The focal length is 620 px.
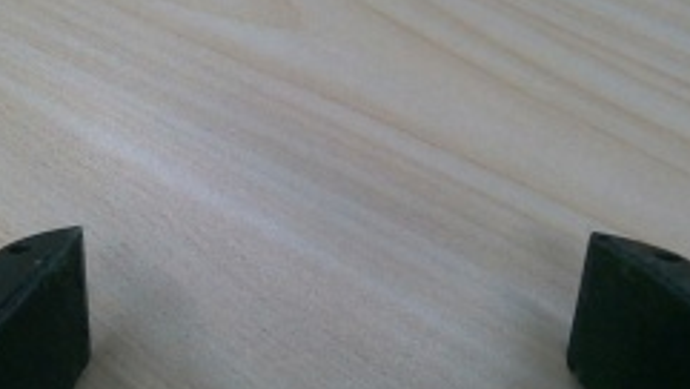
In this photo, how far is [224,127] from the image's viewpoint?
0.125m

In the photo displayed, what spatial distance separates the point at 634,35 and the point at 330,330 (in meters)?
0.099

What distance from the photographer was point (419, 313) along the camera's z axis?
0.359ft

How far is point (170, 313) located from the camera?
104 millimetres

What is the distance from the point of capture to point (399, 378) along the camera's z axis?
0.338ft

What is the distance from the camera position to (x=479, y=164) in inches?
5.01

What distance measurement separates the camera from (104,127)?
122 millimetres

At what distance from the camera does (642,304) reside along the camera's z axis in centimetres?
7.6

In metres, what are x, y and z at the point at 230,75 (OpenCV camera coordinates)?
(-0.025, -0.025, 0.132)

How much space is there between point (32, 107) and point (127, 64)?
22 millimetres

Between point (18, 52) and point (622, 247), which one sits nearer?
point (622, 247)

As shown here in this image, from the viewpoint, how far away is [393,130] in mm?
129

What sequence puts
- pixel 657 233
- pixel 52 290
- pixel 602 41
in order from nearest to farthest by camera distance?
1. pixel 52 290
2. pixel 657 233
3. pixel 602 41

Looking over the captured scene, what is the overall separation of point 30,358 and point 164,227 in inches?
1.84

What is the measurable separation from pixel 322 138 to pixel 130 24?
0.172 ft

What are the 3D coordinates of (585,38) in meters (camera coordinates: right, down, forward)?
(0.053, -0.035, 0.148)

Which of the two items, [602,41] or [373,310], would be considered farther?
[602,41]

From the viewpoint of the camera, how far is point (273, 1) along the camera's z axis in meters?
0.145

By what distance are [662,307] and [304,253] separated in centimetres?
5.8

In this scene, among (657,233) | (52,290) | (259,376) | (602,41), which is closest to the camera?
(52,290)

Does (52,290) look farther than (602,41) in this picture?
No

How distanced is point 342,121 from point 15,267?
74 millimetres

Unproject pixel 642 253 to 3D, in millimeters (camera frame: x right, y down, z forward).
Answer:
(36, 7, 80)
